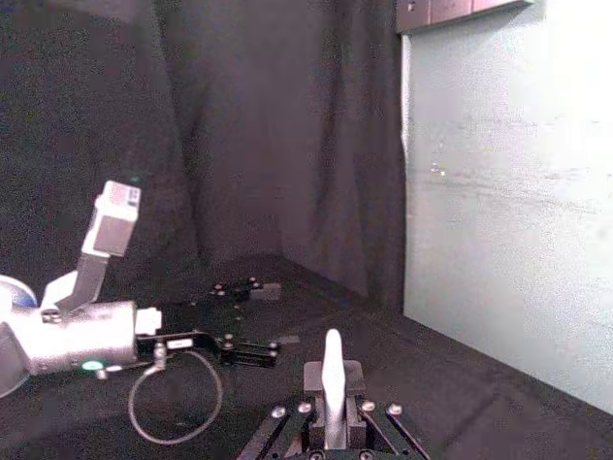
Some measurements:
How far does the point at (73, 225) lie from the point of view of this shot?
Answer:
Approx. 714 millimeters.
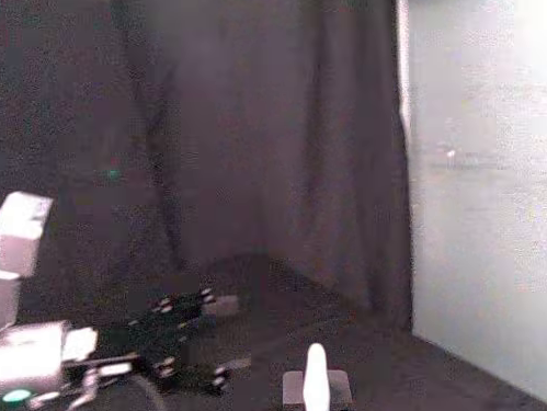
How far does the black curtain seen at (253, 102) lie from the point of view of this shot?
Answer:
Approx. 817 millimeters.
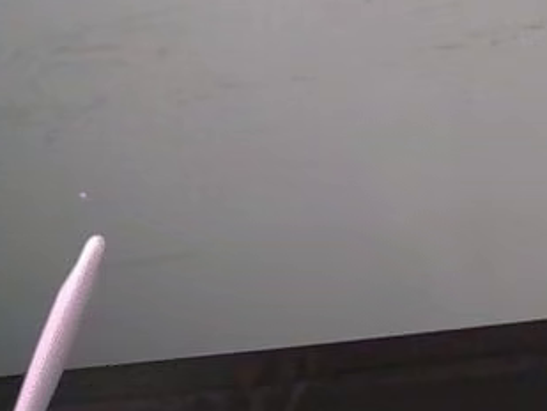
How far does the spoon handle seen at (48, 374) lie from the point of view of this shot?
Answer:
Approx. 222 millimeters.
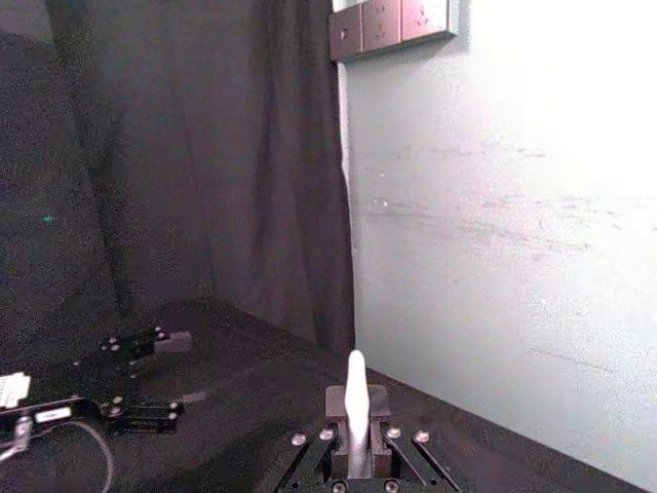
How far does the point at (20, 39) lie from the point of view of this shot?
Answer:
Approx. 599 millimeters.
